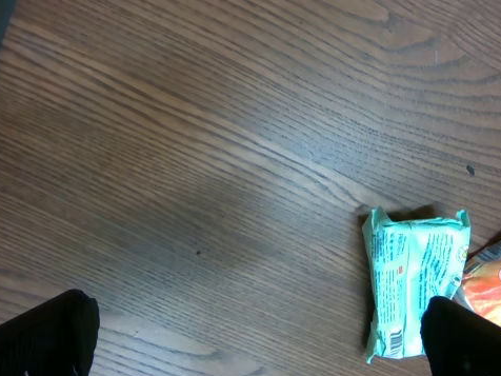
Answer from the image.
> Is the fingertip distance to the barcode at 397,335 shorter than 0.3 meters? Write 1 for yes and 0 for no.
1
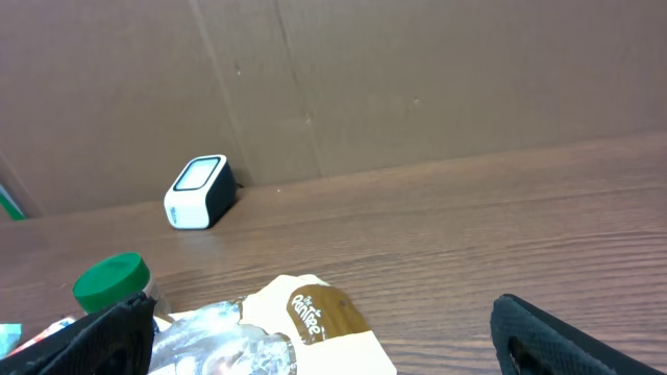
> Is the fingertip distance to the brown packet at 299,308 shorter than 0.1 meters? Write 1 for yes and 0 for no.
0
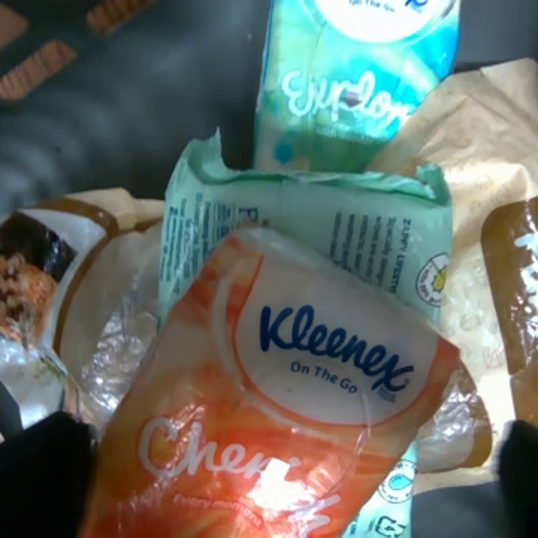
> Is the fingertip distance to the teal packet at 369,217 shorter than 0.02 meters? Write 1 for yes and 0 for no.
0
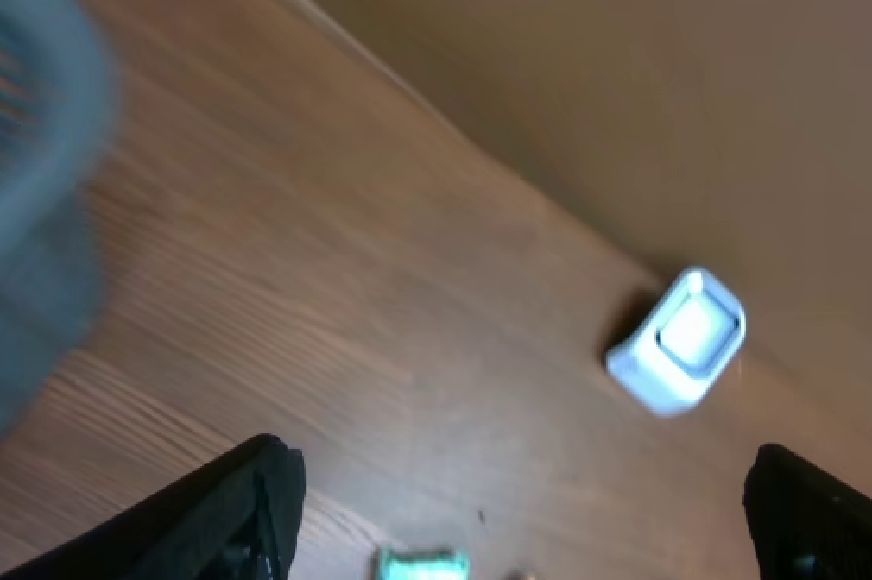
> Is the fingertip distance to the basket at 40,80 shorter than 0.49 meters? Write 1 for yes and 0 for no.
1
